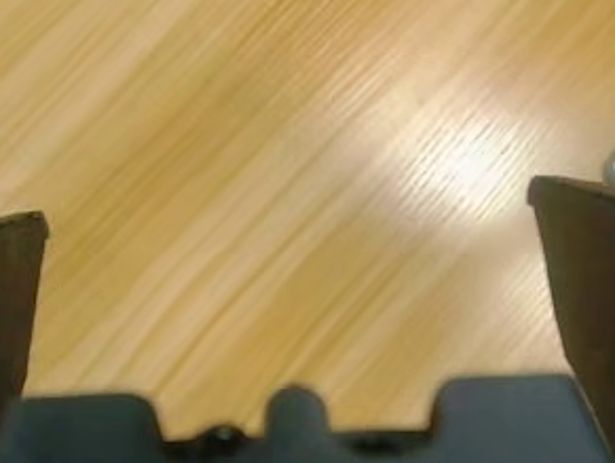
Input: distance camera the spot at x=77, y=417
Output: 5.7 centimeters.
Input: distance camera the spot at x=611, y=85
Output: 33.9 centimeters.
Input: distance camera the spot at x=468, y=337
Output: 31.8 centimeters.
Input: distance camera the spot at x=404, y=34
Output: 33.3 centimeters.
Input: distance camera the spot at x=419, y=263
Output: 32.1 centimeters.
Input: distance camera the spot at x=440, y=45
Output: 33.4 centimeters.
